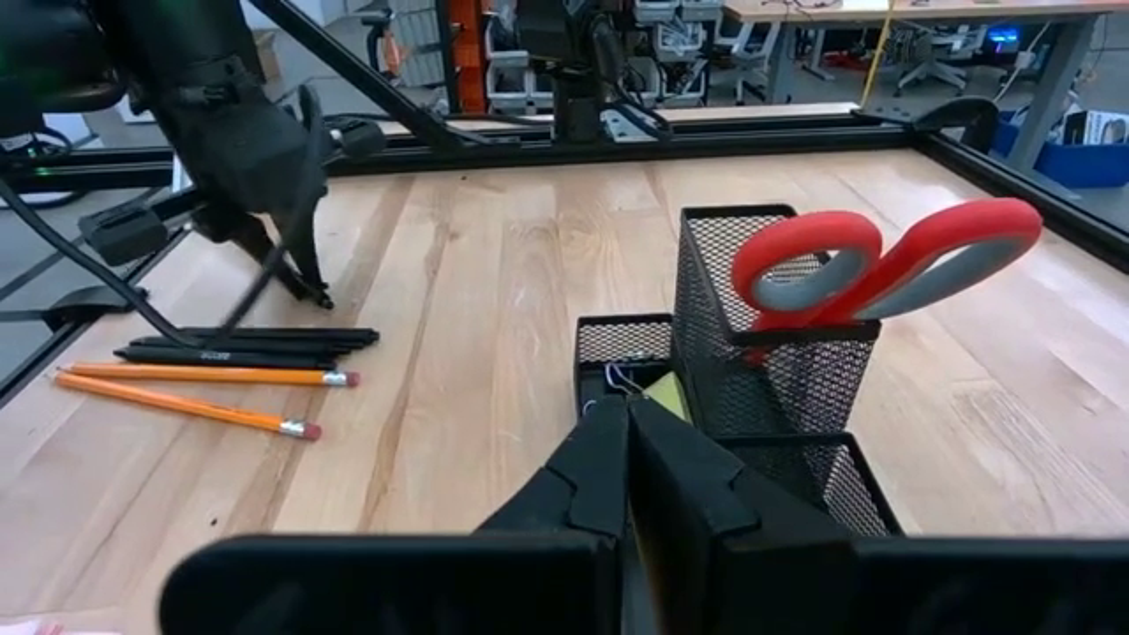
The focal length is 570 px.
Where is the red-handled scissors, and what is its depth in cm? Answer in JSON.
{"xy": [868, 284], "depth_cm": 16.4}
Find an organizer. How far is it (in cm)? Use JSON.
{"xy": [785, 395], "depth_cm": 22.4}
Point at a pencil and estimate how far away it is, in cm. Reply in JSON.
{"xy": [288, 425], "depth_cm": 29.4}
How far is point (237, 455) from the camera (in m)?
0.29
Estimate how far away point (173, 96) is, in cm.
30.2
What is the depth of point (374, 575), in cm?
3.4
